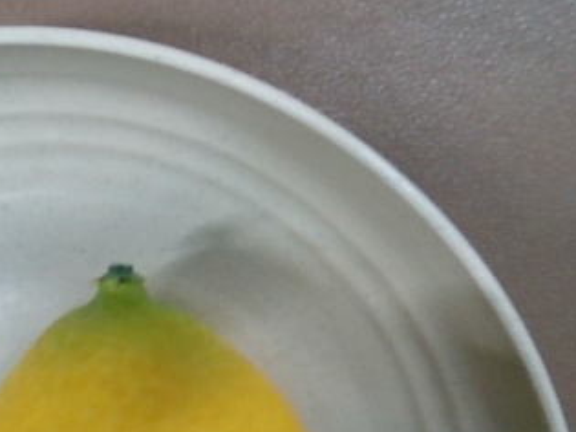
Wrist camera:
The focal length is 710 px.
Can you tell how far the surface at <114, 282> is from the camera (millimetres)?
The camera is separated from the surface at <114, 282> by 132 millimeters.
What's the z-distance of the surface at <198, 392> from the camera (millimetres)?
The surface at <198, 392> appears at a camera distance of 115 millimeters.
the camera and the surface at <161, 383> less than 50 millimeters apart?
no
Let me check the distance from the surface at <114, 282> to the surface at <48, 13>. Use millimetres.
In the real scene, the surface at <114, 282> and the surface at <48, 13> are separated by 56 millimeters, point to point.
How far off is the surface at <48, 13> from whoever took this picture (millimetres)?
The camera sees the surface at <48, 13> at a depth of 138 millimeters.
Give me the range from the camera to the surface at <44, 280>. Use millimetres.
The surface at <44, 280> appears at a camera distance of 137 millimeters.
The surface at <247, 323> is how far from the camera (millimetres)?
The depth of the surface at <247, 323> is 144 millimeters.
